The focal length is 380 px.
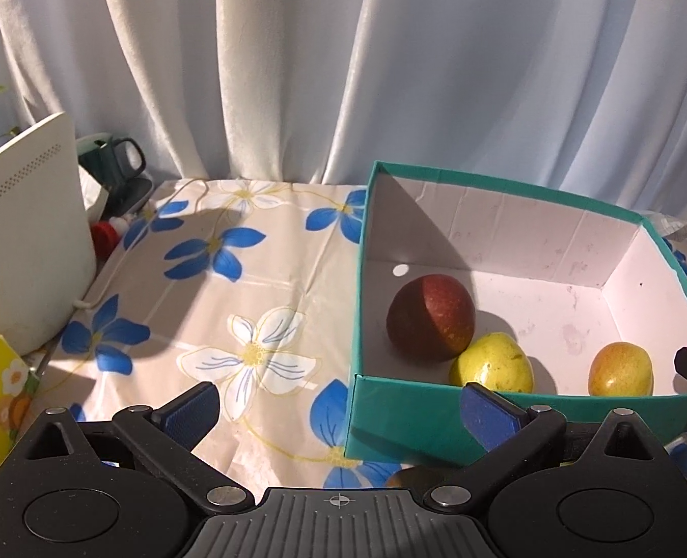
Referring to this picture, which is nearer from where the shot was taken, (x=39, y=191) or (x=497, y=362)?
(x=497, y=362)

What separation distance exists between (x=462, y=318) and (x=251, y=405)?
16.0cm

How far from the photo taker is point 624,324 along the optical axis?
0.32m

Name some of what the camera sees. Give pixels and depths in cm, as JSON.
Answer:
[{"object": "dark green mug", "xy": [113, 159], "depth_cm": 41.4}, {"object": "orange-yellow fruit", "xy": [621, 368], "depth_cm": 23.6}, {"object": "flowered tablecloth", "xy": [215, 283], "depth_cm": 34.5}, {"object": "dark red apple", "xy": [432, 317], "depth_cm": 25.1}, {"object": "yellow-green pear", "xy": [493, 363], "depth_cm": 23.0}]

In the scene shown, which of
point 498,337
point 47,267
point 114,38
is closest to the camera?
point 498,337

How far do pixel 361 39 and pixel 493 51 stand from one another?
6.13 inches

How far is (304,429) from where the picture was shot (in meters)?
0.25

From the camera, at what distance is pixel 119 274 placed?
0.35m

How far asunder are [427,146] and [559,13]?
251 mm

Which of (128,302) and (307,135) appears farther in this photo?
(307,135)

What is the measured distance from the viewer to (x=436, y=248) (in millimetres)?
360

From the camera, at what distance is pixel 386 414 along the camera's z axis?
17.9cm

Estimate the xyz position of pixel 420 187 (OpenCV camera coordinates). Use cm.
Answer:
(6.6, -7.8, 31.4)

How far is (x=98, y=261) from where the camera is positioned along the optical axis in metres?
0.36

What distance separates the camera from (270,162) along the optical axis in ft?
1.48

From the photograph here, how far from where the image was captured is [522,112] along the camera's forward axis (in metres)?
0.41

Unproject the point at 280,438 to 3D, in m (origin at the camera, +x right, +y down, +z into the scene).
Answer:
(-0.043, 0.108, 0.242)

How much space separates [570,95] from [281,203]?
0.40 meters
